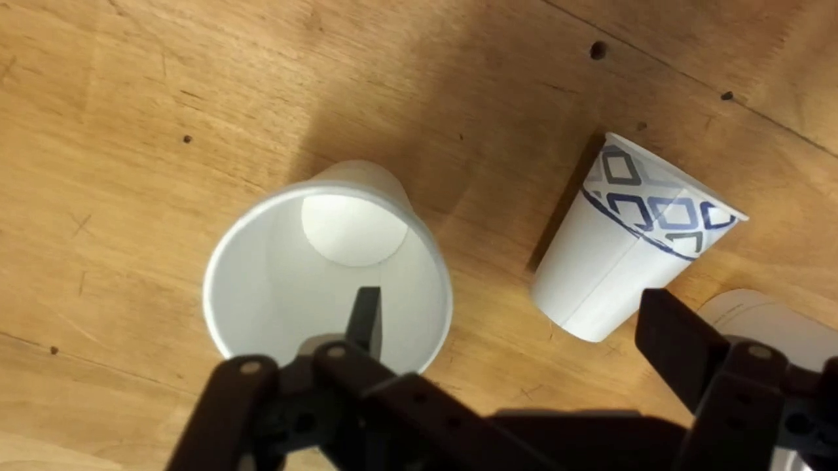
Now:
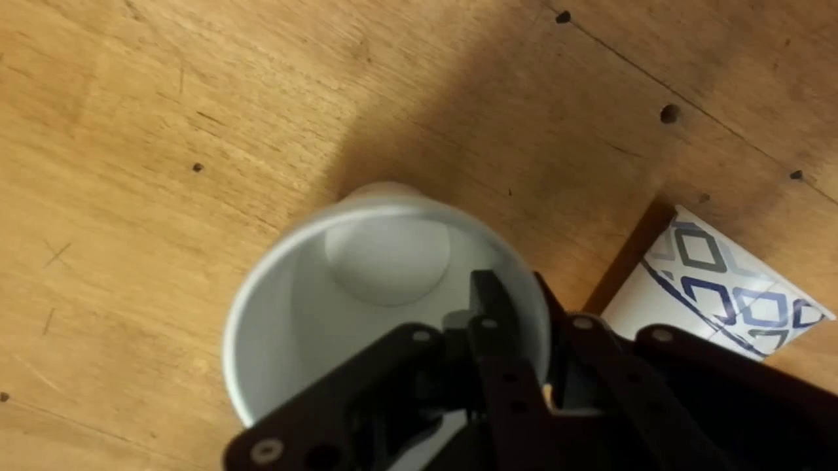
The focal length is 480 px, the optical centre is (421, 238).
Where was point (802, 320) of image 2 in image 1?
[713, 222]
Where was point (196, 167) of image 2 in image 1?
[186, 139]
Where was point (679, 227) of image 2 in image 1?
[605, 151]
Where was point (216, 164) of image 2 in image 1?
[202, 135]
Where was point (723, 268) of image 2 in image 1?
[638, 181]
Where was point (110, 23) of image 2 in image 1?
[99, 20]
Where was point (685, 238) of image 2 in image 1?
[609, 159]
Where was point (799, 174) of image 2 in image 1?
[729, 95]
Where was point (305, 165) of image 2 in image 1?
[278, 128]
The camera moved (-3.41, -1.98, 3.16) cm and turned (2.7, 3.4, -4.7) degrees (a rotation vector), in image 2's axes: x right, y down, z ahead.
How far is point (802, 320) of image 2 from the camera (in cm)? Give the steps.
Same point in image 1: (713, 222)
Lens distortion: small
Without the rotation = (713, 222) rotated by (-2.7, -3.4, 4.7) degrees = (675, 267)
Parallax in x = 675 − 802 = -127 px
Pixels from centre = 675 − 421 = 254 px
Depth = (focal length × move right − pixels from centre × move ahead) ÷ parallax = (480 × (-3.41) − 254 × 3.16) ÷ (-127) = (-1636.8 − 802.64) ÷ (-127) = -2439.44 ÷ (-127) = 19.2 cm
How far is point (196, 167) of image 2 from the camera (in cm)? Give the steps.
Same point in image 1: (186, 139)
Lens distortion: small
Without the rotation = (186, 139) rotated by (-2.7, -3.4, 4.7) degrees = (160, 139)
Parallax in x = 160 − 196 = -36 px
Pixels from centre = 160 − 421 = -261 px
Depth = (focal length × move right − pixels from centre × move ahead) ÷ parallax = (480 × (-3.41) − (-261) × 3.16) ÷ (-36) = (-1636.8 − (-824.76)) ÷ (-36) = -812.04 ÷ (-36) = 22.6 cm
